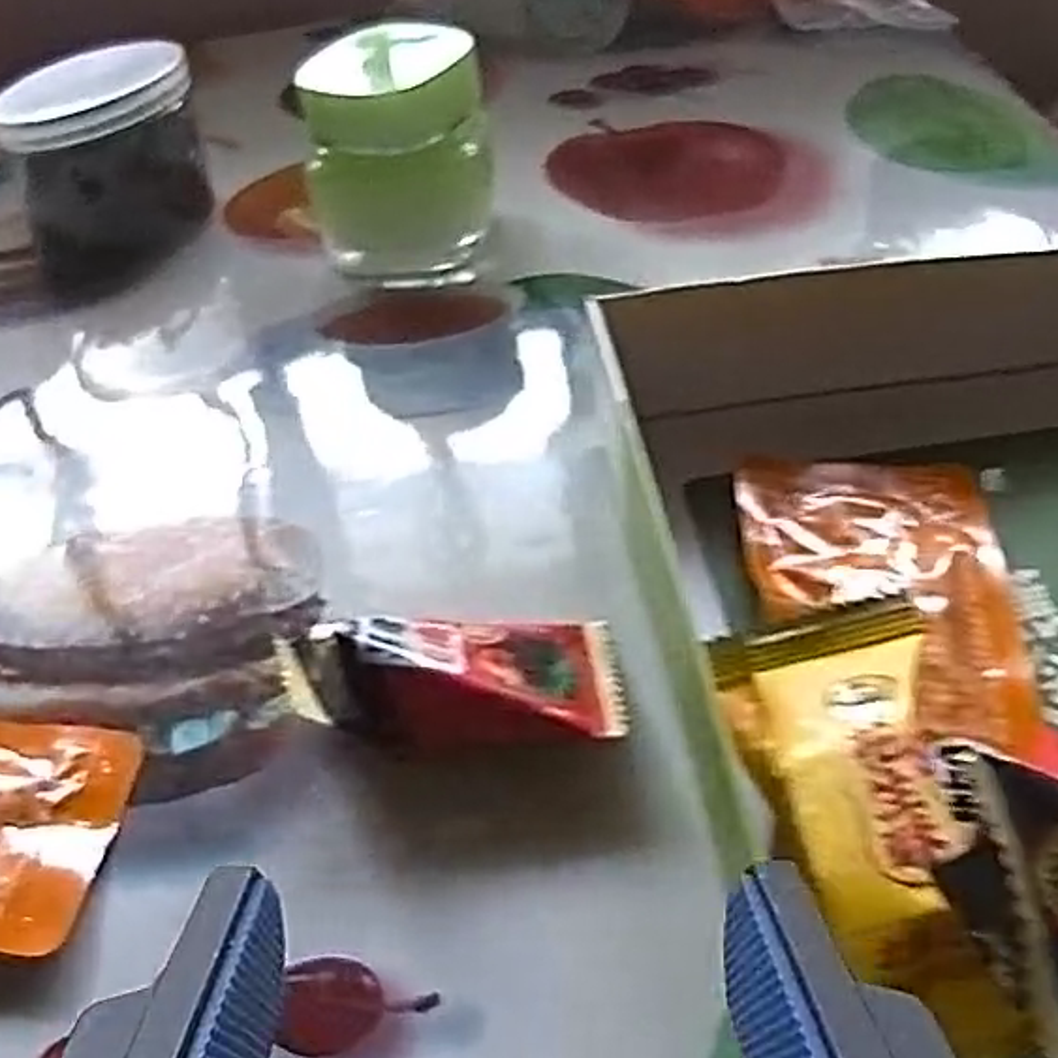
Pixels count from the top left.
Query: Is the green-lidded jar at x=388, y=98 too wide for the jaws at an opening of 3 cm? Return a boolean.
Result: true
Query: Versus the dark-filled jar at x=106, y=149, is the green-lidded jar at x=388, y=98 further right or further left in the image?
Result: right
